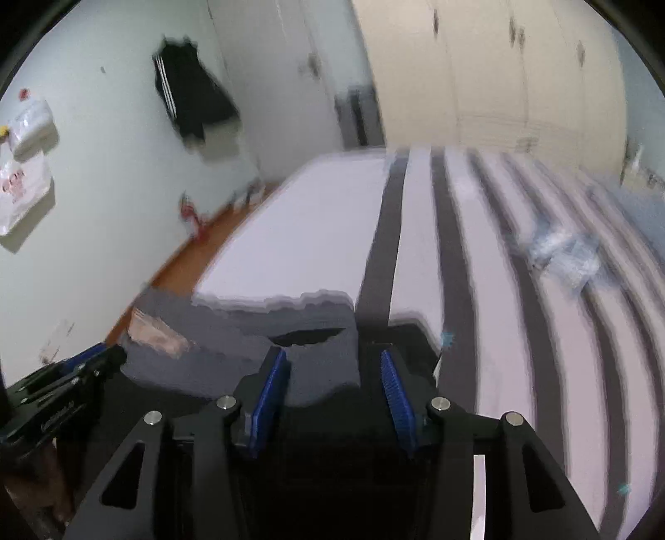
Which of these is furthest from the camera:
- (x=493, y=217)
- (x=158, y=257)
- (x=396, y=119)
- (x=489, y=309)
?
(x=158, y=257)

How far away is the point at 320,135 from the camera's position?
1.628 metres

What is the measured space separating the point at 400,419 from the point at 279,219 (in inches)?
18.60

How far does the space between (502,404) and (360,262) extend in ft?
0.790

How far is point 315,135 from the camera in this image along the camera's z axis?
1.637 meters

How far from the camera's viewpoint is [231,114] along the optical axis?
1483mm

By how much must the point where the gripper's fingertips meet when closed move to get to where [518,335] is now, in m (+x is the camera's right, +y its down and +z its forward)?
(0.185, 0.008, 0.073)

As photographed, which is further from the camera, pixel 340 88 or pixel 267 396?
pixel 340 88

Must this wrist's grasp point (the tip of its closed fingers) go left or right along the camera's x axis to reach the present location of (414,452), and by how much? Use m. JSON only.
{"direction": "right", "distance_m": 0.023}

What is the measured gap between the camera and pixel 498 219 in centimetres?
34.7

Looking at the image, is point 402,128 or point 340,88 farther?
point 340,88

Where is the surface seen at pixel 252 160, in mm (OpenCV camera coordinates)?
(-655, -1094, 1910)

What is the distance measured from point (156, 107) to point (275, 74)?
863 millimetres

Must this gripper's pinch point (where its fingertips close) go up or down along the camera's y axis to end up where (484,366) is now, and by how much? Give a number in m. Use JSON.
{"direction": "down", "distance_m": 0.031}

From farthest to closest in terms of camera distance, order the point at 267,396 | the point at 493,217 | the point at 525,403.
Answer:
the point at 493,217, the point at 525,403, the point at 267,396

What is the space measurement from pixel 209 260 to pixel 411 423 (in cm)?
151.8

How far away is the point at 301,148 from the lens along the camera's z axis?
173.4cm

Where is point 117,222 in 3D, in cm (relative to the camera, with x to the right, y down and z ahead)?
(-116.9, -37.2, 102.6)

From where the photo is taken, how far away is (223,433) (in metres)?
0.062

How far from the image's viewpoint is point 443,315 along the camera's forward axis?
0.245 metres

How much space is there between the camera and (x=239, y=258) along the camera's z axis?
415mm

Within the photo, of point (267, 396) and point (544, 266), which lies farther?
point (544, 266)

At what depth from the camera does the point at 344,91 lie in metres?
1.350

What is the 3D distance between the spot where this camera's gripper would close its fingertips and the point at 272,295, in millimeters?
212

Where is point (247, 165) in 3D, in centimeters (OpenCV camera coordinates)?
(-70.0, -105.4, 192.7)

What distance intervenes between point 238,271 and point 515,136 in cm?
132.7

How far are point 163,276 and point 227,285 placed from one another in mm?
1337
